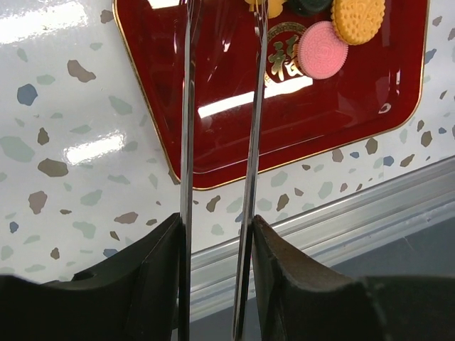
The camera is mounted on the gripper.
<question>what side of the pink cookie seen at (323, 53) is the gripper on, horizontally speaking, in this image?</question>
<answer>Left.</answer>
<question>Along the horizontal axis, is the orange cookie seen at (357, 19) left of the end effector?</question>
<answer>Nope.</answer>
